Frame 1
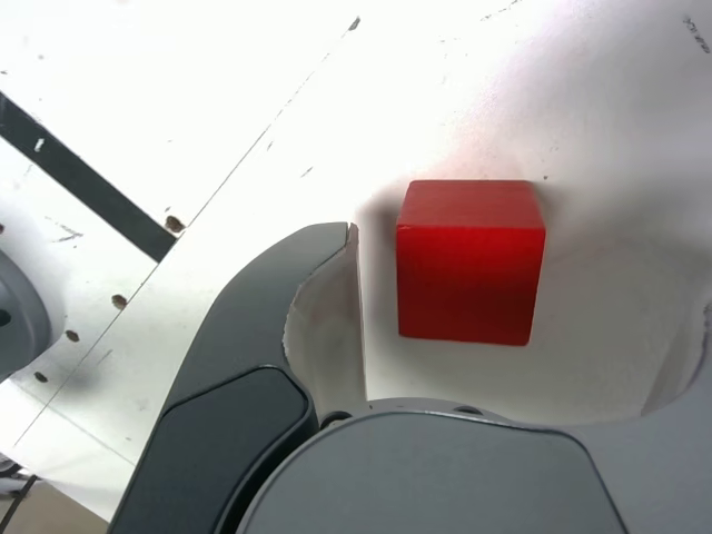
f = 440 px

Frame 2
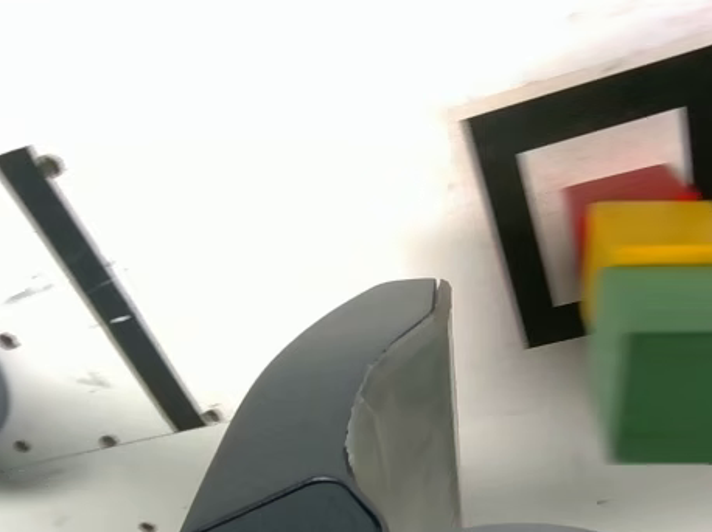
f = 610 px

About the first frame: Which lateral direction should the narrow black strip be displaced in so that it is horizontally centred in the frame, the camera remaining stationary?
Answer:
Right
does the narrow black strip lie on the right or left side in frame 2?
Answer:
Left
